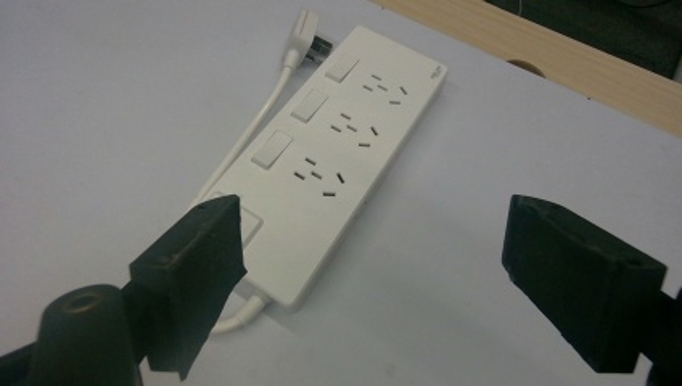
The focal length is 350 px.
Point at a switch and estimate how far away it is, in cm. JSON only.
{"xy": [269, 153], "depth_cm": 23.0}
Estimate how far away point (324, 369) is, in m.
0.201
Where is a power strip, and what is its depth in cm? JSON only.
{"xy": [304, 174], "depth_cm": 22.6}
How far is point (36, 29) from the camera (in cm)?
30.5
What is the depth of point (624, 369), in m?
0.069
